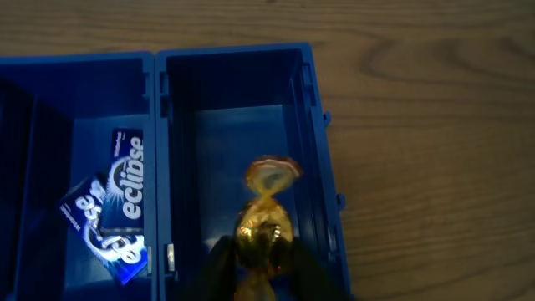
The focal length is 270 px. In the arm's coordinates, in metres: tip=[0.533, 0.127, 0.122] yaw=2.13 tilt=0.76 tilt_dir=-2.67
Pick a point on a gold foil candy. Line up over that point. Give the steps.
Gold foil candy: pixel (267, 226)
Where the gripper would land: (266, 237)
Gap right in the picture ≈ 0.000 m
Gap up in the picture ≈ 0.004 m
Picture right, in the arm's axes = (cos(yaw), sin(yaw)) = (cos(2.13), sin(2.13)) = (-0.531, 0.848)
Picture up, in the arm's axes = (-sin(yaw), cos(yaw)) = (-0.848, -0.531)
Move = gap right · picture right + gap up · picture up = 0.000 · (-0.531, 0.848) + 0.004 · (-0.848, -0.531) = (-0.003, -0.002) m
Goal = tip + move = (0.533, 0.127) + (-0.003, -0.002) = (0.530, 0.125) m
Length of the move = √((-0.003)² + (-0.002)²) = 0.004 m
Lined up to begin with (within 0.02 m)? 0.004 < 0.02, so yes
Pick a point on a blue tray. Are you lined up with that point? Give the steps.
Blue tray: pixel (313, 125)
Where the gripper would land: (266, 237)
Gap right in the picture ≈ 0.032 m
Gap up in the picture ≈ 0.064 m
Picture right, in the arm's axes = (cos(yaw), sin(yaw)) = (cos(2.13), sin(2.13)) = (-0.531, 0.848)
Picture up, in the arm's axes = (-sin(yaw), cos(yaw)) = (-0.848, -0.531)
Move = gap right · picture right + gap up · picture up = 0.032 · (-0.531, 0.848) + 0.064 · (-0.848, -0.531) = (-0.071, -0.007) m
Goal = tip + move = (0.533, 0.127) + (-0.071, -0.007) = (0.462, 0.120) m
Length of the move = √((-0.071)² + (-0.007)²) = 0.071 m
Lined up (within 0.02 m)? 0.071 ≥ 0.02, so no
